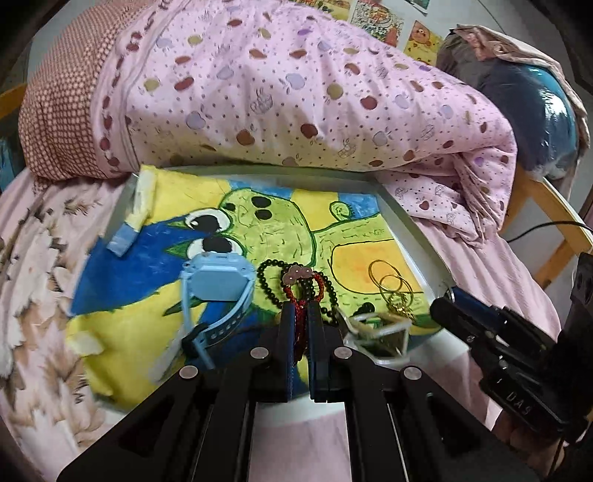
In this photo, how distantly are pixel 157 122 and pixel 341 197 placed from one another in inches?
10.03

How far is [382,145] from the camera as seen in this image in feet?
0.745

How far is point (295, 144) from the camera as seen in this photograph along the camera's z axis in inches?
8.81

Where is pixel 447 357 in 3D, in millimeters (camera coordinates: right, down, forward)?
(160, 115, 185)

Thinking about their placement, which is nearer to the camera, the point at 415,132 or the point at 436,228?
the point at 415,132

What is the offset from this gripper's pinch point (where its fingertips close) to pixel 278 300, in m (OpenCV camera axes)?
(-0.016, 0.008, 0.061)

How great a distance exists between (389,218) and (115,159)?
14.56 inches

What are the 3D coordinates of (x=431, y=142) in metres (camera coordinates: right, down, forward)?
(0.166, -0.134, 0.224)

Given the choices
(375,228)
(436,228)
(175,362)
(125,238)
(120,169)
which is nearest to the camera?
(175,362)

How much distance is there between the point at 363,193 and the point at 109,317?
34.9cm

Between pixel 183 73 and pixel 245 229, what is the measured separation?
0.184 m

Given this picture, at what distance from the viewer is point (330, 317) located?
7.37 inches

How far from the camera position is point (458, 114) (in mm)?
197

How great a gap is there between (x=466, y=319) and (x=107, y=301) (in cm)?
25.7

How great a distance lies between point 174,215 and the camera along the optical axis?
22.4 cm

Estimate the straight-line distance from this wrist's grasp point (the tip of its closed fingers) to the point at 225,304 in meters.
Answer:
0.075

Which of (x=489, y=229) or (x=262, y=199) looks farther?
(x=489, y=229)

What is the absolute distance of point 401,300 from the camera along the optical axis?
0.224 m

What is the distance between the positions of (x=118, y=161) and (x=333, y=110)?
243mm

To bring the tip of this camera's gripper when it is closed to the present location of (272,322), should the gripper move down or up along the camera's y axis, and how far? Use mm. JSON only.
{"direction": "down", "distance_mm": 23}

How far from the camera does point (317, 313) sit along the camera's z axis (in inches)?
4.29

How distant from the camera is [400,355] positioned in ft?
0.437

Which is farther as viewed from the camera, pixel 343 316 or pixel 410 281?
pixel 410 281

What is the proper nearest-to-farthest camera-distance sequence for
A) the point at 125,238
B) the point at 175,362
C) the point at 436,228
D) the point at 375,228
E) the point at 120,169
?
the point at 175,362
the point at 125,238
the point at 120,169
the point at 375,228
the point at 436,228

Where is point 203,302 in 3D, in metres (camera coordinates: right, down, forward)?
(-0.077, 0.043, 0.172)

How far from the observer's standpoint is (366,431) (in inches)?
1.77

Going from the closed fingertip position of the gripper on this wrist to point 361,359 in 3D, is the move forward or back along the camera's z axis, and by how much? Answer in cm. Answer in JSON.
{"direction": "back", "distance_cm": 5.6}
